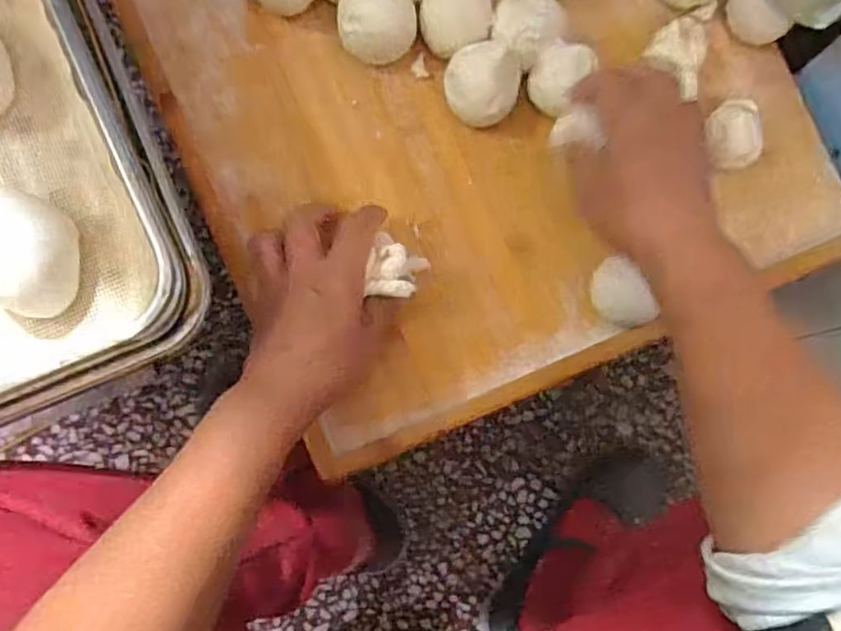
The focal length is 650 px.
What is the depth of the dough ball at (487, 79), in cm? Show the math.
Endpoints: (485, 40), (484, 128)
Actual span ≈ 6.0 cm
Span in pixels = √((485 - 484)² + (128 - 40)²) = 88 px
Distance = focal length × actual span / span in pixels = 650 × 6.0 / 88 = 44.3 cm
